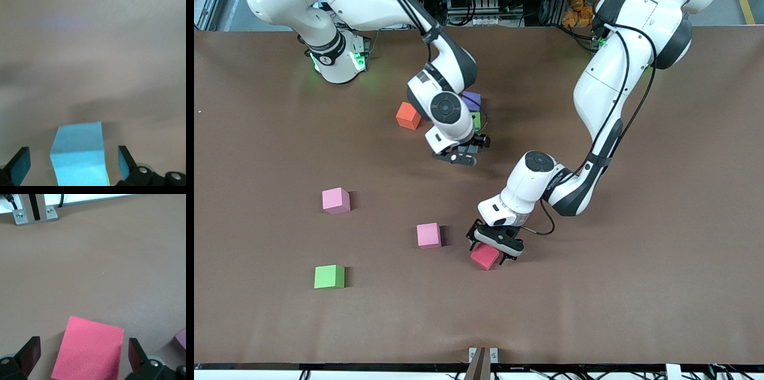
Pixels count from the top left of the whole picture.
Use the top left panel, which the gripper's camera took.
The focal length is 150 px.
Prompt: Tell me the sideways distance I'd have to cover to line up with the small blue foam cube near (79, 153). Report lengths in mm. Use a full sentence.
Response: The side-to-side move that centers the gripper on the small blue foam cube near (79, 153) is 6 millimeters right.

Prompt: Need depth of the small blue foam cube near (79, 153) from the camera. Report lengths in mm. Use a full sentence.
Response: In this image, the depth of the small blue foam cube near (79, 153) is roughly 145 millimeters.

